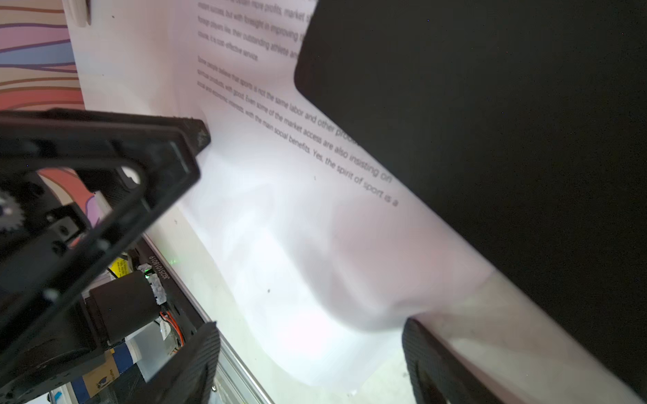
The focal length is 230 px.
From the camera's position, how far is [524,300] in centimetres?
7.2

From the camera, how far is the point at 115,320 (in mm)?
234

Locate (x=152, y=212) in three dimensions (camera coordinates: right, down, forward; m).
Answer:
(-0.054, 0.003, 0.069)

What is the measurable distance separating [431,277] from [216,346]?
8.6 cm

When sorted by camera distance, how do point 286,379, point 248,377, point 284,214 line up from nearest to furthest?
1. point 284,214
2. point 286,379
3. point 248,377

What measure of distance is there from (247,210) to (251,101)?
60 mm

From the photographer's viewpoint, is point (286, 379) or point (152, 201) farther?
point (286, 379)

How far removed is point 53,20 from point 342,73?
1.634ft

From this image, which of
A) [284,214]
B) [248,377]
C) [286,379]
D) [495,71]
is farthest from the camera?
[248,377]

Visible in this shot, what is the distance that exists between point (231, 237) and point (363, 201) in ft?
0.351

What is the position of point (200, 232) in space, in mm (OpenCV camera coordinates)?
(-106, 24, 191)

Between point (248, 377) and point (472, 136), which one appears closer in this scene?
point (472, 136)

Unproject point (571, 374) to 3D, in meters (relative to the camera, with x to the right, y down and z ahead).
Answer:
(0.070, 0.046, 0.070)

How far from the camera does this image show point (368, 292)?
0.104m

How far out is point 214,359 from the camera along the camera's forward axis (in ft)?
0.285

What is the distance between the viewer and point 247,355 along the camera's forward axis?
0.193 metres

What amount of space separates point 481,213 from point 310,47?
83 millimetres

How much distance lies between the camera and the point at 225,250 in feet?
0.563

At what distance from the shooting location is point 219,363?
232mm

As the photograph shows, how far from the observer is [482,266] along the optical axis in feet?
0.251

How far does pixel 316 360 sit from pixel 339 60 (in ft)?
0.485

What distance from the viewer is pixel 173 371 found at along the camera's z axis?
0.065 metres
